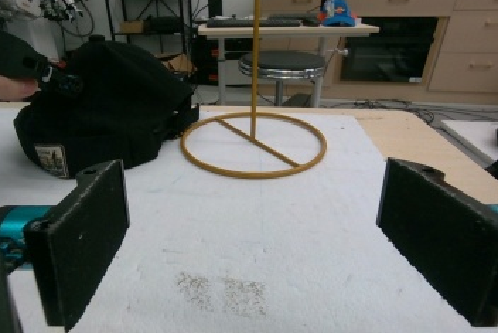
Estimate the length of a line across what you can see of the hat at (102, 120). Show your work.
Actual span ≈ 15.8 cm
Edges: (54, 174), (159, 60)
Span in the image = √((159 − 54)² + (174 − 60)²) = 155 px
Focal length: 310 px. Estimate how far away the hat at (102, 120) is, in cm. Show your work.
Depth = focal length × actual span / span in the image = 310 × 15.8 / 155 = 31.6 cm
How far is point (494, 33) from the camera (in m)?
2.07
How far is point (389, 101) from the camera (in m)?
2.40
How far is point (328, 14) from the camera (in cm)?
142.7
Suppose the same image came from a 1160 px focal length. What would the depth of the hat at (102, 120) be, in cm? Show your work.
Depth = focal length × actual span / span in the image = 1160 × 15.8 / 155 = 118.2 cm
